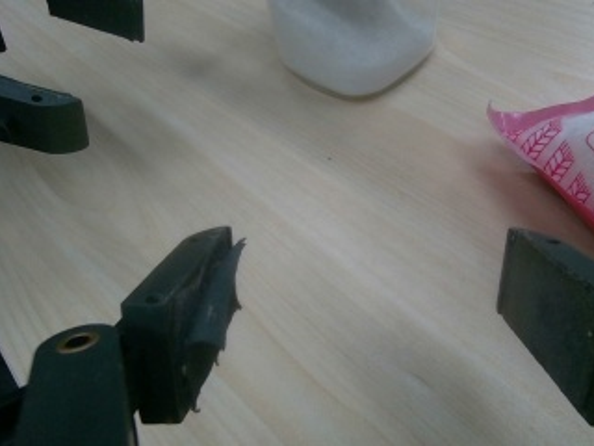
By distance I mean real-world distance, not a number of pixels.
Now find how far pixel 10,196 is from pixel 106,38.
Roughly 13.7 centimetres
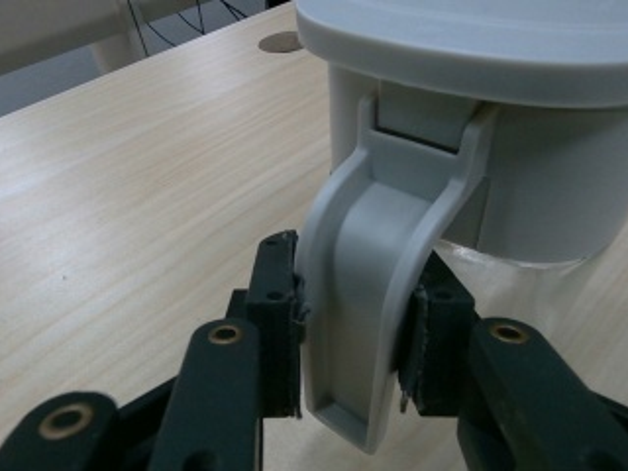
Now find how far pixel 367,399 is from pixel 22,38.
Roughly 163.3 centimetres
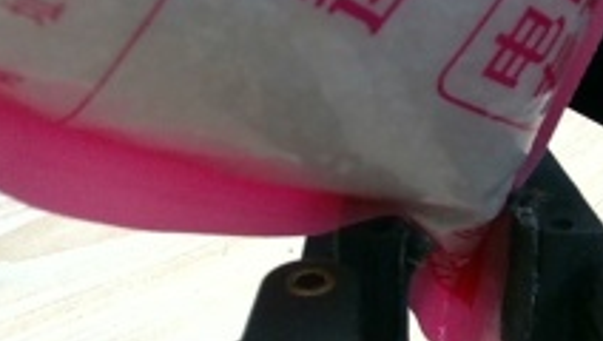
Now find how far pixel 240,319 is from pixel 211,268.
Roughly 2.1 centimetres
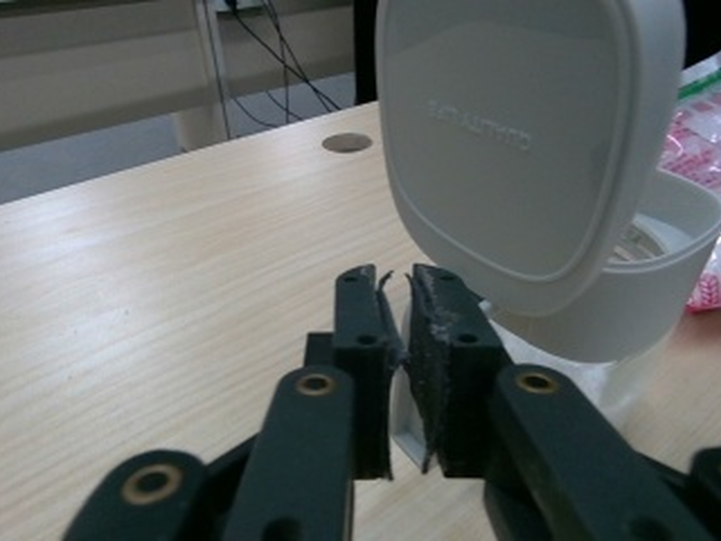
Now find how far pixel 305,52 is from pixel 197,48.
Roughly 35.4 centimetres
